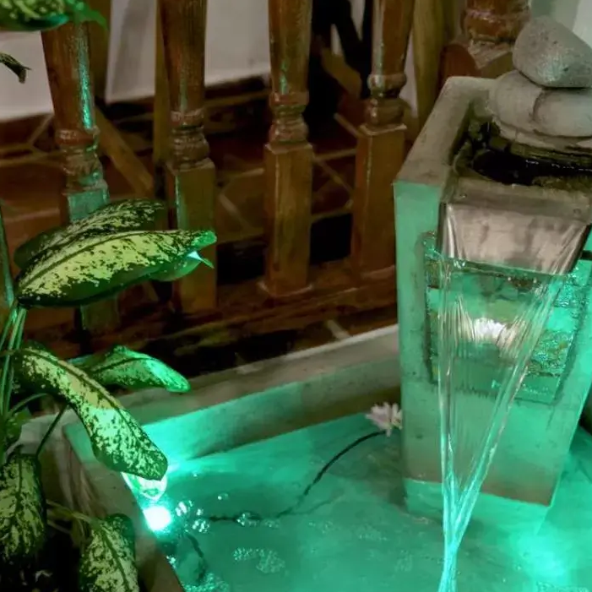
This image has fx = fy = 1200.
<question>width of the turned wooden spindle at x=79, y=143, in meters?</question>
<answer>Around 0.06 m across.</answer>
<question>How far is the water spout from where the picture was taken, in meters?</question>
<answer>The camera is 1.65 m from the water spout.</answer>
<question>What's the depth of the turned wooden spindle at x=79, y=143 in this frame, in meters?</question>
<answer>Maybe 1.70 m.</answer>
